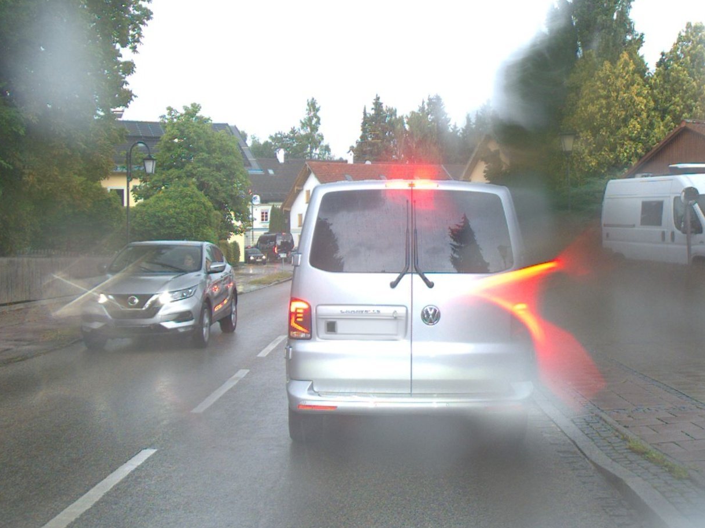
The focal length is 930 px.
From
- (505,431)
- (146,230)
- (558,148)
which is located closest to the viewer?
(505,431)

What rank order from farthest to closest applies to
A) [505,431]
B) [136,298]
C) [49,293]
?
1. [49,293]
2. [136,298]
3. [505,431]

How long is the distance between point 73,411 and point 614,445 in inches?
195

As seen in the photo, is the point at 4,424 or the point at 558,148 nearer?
the point at 4,424

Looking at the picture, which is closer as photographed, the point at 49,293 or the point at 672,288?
the point at 672,288

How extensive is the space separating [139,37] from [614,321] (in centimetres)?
1839

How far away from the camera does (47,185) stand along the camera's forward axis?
827 inches

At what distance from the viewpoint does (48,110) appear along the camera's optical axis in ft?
69.9

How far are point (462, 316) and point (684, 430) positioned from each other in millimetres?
2114

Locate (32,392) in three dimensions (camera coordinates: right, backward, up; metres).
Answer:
(-3.35, -10.02, -1.28)

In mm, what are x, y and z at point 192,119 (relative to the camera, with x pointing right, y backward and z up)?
(-9074, -53599, 7849)

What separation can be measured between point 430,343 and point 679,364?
20.2 ft

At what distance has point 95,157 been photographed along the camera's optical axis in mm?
25121

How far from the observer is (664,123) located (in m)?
27.5

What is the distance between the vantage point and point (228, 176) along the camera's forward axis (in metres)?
55.7

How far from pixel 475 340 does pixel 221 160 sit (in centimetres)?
4817

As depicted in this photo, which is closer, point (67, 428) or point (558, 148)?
point (67, 428)

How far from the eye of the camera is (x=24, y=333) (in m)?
16.2

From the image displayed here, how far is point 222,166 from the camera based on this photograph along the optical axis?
5455 cm

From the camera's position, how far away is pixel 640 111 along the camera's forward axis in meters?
27.2

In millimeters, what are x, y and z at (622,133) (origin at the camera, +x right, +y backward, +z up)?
(7914, -26988, 3651)

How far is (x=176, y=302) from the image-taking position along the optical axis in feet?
45.5

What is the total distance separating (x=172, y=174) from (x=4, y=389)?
140 feet
